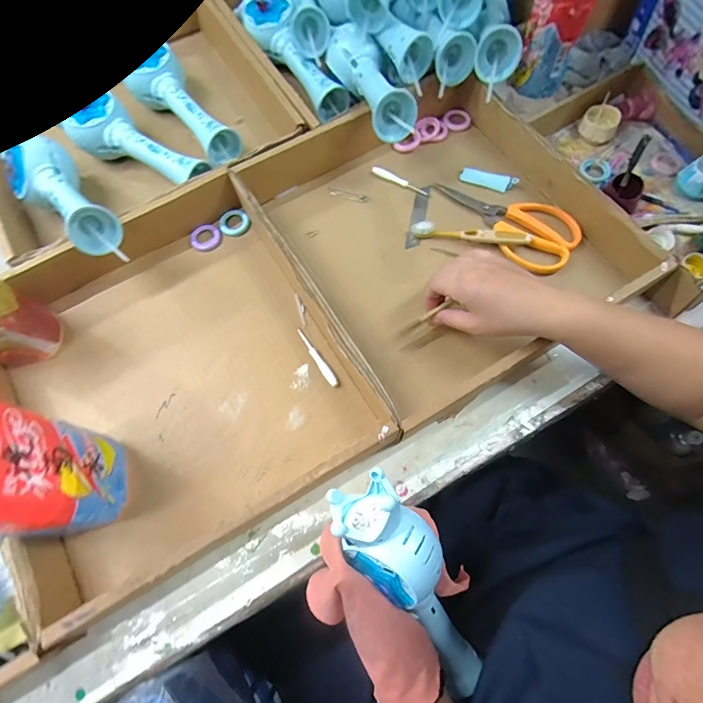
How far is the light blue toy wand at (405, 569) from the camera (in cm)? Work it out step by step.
Edges: (327, 492), (479, 677)
Real span across the view ~ 19.7 cm
Span in the image = sqrt((479 - 327)**2 + (677 - 492)**2) = 239 px
Focal length ~ 370 px
Depth = focal length * real span / span in the image = 370 * 19.7 / 239 = 30.5 cm
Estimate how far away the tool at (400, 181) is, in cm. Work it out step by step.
Edges: (371, 168), (428, 195)
Real span across the view ~ 8.2 cm
Span in the image = sqrt((428 - 371)**2 + (195 - 168)**2) = 63 px
Depth = focal length * real span / span in the image = 370 * 8.2 / 63 = 48.2 cm
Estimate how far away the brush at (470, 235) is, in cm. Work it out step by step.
Edges: (410, 230), (532, 238)
Real span across the view ~ 14.7 cm
Span in the image = sqrt((532 - 410)**2 + (238 - 230)**2) = 122 px
Depth = focal length * real span / span in the image = 370 * 14.7 / 122 = 44.6 cm
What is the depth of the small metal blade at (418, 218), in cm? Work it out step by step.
Edges: (424, 187), (411, 248)
Real span across the view ~ 7.9 cm
Span in the image = sqrt((424 - 411)**2 + (248 - 187)**2) = 62 px
Depth = focal length * real span / span in the image = 370 * 7.9 / 62 = 47.1 cm
